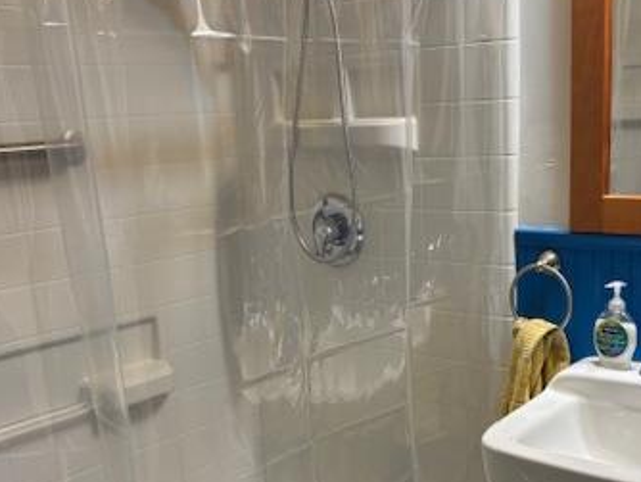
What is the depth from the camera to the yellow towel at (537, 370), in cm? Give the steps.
Edges: (521, 318), (507, 414)
Actual size parallel to the image plane ≈ 20.3 cm
Apparent size = √((521 - 507)² + (414 - 318)²) = 97 px
Focal length ≈ 920 px
Depth = focal length × actual size / apparent size = 920 × 20.3 / 97 = 192.5 cm
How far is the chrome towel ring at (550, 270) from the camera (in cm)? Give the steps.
Edges: (556, 253), (557, 325)
Actual size parallel to the image plane ≈ 14.9 cm
Apparent size = √((557 - 556)² + (325 - 253)²) = 72 px
Depth = focal length × actual size / apparent size = 920 × 14.9 / 72 = 190.4 cm
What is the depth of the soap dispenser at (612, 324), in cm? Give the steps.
Edges: (615, 280), (614, 368)
Actual size parallel to the image plane ≈ 17.1 cm
Apparent size = √((615 - 614)² + (368 - 280)²) = 88 px
Depth = focal length × actual size / apparent size = 920 × 17.1 / 88 = 178.8 cm
